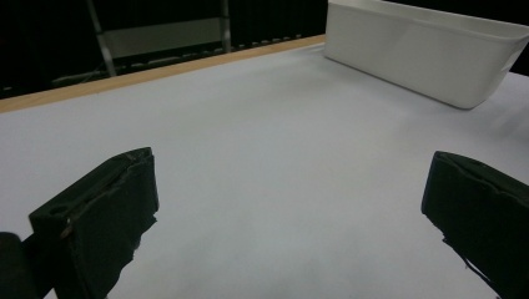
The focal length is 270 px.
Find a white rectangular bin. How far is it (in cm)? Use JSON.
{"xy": [446, 54], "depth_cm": 34.2}
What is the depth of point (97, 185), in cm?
6.5
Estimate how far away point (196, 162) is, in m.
0.262
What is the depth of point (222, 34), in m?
1.830
